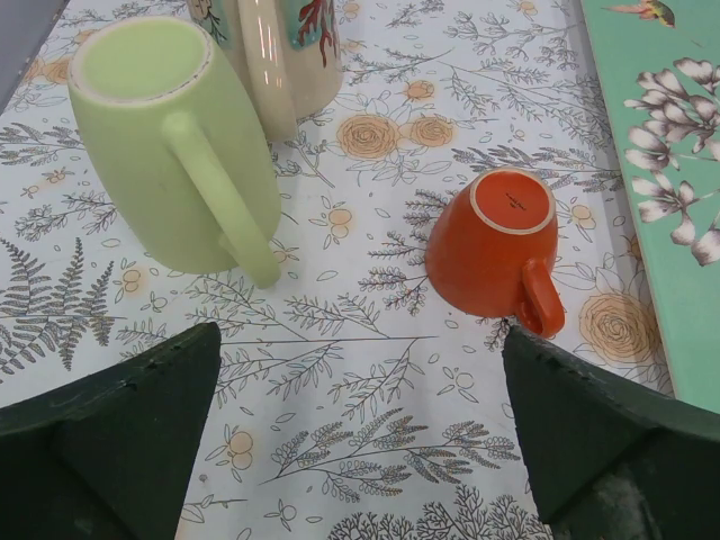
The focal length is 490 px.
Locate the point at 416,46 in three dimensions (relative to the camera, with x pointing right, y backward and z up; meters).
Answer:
(0.042, -0.354, 0.163)

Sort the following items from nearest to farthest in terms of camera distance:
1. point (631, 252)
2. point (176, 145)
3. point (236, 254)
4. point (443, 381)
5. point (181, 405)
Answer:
point (181, 405)
point (176, 145)
point (236, 254)
point (443, 381)
point (631, 252)

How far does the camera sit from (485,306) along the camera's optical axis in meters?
0.24

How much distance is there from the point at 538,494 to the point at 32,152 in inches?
13.32

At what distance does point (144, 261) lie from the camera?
263mm

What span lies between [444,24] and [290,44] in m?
0.15

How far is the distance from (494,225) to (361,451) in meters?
0.11

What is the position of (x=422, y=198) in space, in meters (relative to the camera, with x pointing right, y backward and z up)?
(0.037, -0.284, 0.042)

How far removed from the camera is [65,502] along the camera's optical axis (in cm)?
7.5

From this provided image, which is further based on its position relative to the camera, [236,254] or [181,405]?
[236,254]

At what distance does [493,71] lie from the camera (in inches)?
13.40

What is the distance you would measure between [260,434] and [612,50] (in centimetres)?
35.0

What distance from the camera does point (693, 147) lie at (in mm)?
296

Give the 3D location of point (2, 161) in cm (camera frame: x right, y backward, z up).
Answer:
(-22.2, -30.1, 6.8)

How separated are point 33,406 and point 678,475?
103 millimetres

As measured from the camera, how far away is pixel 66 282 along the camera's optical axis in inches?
10.11

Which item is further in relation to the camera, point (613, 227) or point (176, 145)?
point (613, 227)

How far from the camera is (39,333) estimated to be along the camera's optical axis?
242 mm

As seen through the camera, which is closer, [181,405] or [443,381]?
[181,405]

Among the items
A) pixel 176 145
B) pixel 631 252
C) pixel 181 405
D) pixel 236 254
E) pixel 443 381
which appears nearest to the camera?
pixel 181 405

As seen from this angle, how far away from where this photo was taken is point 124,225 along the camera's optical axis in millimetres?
275

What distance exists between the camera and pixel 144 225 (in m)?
0.23

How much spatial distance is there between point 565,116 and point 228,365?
261 millimetres
